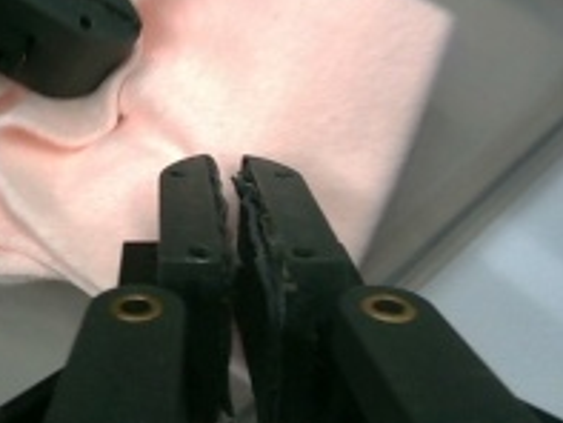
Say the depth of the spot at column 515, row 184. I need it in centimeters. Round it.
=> 13 centimeters
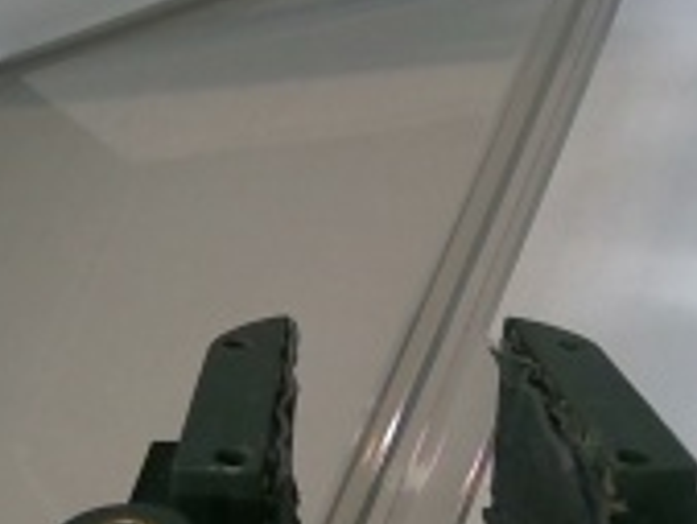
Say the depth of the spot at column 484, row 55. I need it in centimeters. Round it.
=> 20 centimeters
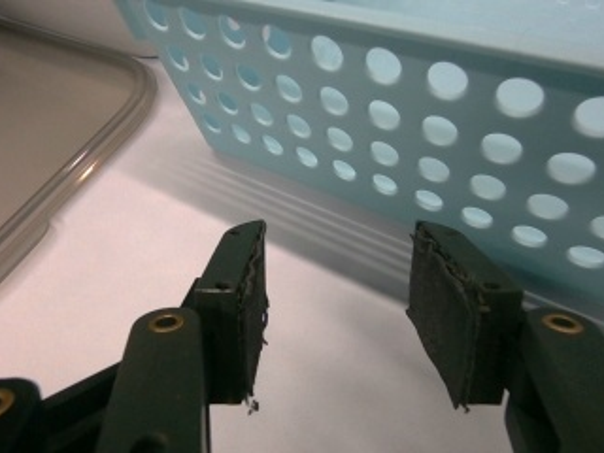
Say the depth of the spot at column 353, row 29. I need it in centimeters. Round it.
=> 9 centimeters
